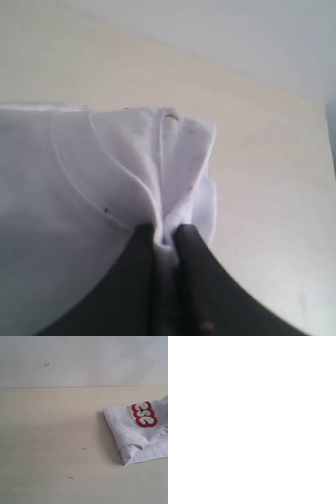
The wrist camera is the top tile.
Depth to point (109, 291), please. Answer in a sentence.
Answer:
Point (109, 291) sits 78mm from the camera.
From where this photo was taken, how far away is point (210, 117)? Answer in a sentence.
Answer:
Point (210, 117) is at a depth of 427mm.
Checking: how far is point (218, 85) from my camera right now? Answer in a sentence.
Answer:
From the lens, point (218, 85) is about 452mm away.
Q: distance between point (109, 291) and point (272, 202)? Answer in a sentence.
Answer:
The segment joining point (109, 291) and point (272, 202) has a length of 381mm.
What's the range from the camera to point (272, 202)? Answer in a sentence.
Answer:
Relative to the camera, point (272, 202) sits at a depth of 432mm.
